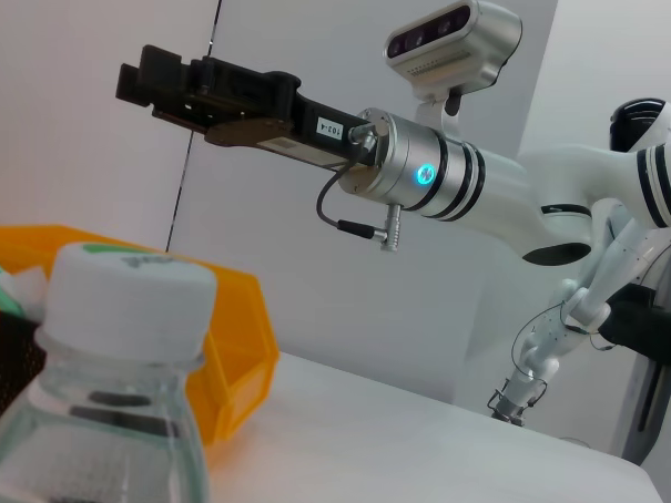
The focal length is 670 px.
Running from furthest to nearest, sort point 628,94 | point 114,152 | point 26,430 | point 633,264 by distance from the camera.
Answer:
1. point 628,94
2. point 633,264
3. point 114,152
4. point 26,430

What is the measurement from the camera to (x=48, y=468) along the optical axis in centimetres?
12.8

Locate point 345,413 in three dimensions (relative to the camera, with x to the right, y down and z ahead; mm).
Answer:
(9, 155, 645)

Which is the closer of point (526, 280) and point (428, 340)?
point (428, 340)

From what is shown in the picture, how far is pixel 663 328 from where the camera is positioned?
1.832 meters

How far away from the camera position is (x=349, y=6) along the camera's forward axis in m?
0.804

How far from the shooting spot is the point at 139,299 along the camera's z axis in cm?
12.6

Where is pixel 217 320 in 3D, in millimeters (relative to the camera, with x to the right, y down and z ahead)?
(-98, 58, 561)

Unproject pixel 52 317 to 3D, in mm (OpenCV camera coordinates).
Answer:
(-54, 13, 130)

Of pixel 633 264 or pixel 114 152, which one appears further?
pixel 633 264

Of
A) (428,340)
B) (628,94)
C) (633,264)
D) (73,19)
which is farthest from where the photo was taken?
(628,94)

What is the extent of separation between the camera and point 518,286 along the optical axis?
8.131 ft

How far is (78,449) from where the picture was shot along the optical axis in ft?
0.425

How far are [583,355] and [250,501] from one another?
223.0cm

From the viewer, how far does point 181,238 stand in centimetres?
87.2

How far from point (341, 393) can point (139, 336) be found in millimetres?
592

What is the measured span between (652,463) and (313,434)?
155.8 centimetres

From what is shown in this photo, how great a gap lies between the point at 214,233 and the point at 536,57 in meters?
0.437

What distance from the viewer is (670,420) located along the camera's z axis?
179.6 cm

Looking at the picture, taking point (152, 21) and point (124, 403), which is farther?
point (152, 21)

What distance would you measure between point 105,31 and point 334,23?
11.22 inches

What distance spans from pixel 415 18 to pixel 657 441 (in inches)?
58.39

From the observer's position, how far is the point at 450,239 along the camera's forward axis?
81.0 centimetres
